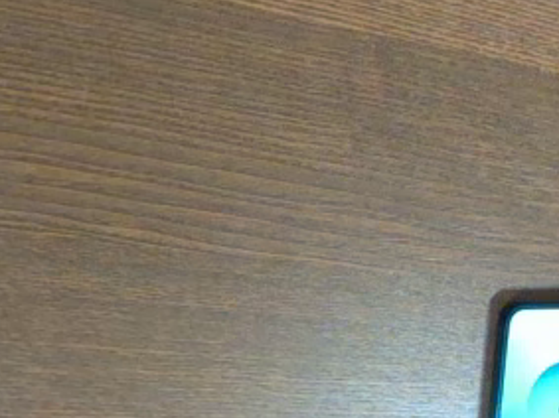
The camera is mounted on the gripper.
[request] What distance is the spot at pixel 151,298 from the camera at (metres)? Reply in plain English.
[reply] Roughly 0.270 m from the viewpoint.
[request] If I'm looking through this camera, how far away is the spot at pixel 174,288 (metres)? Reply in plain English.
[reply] Its depth is about 0.272 m.
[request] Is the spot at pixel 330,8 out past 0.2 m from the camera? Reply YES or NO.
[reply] YES
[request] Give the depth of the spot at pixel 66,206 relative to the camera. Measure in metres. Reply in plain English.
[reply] It's 0.257 m away.
